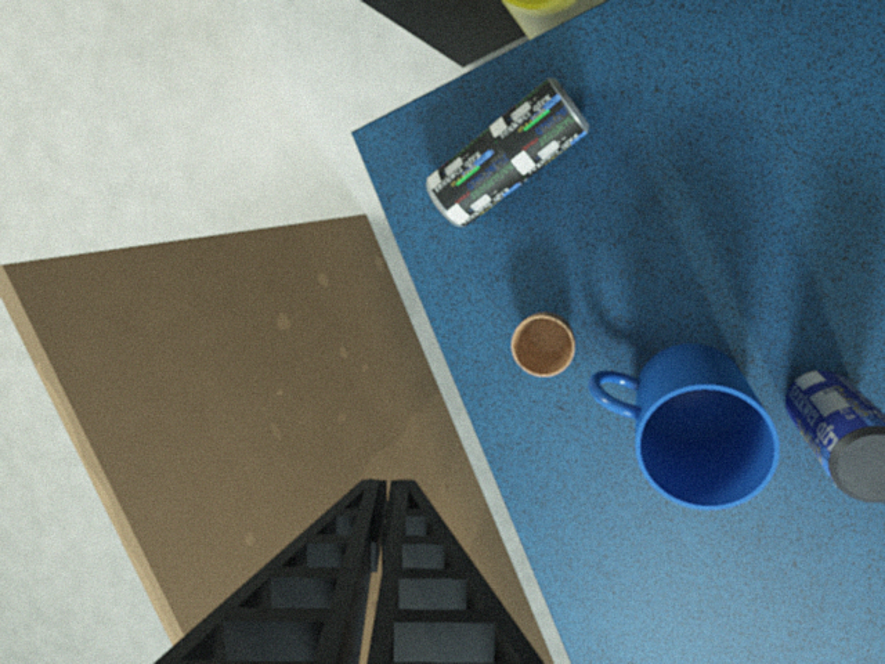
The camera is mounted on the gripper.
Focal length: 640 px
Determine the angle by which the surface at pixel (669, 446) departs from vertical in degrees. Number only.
1
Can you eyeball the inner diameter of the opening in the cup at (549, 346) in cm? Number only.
5.0
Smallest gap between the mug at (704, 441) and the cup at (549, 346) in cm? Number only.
2.1
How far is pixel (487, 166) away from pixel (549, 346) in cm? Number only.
17.3
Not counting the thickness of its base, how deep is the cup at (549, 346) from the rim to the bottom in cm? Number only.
4.5
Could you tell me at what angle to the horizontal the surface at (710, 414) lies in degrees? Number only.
0
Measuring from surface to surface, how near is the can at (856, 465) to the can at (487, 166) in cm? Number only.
26.6
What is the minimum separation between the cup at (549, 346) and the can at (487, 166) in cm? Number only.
9.6
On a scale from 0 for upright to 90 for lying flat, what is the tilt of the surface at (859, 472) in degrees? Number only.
90
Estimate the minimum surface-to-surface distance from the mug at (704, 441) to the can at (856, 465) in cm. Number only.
2.8
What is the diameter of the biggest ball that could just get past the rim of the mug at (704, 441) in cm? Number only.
8.8
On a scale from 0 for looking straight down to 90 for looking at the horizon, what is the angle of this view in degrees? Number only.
21
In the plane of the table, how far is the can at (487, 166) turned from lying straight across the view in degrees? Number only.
38
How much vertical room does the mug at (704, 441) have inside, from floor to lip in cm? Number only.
11.8
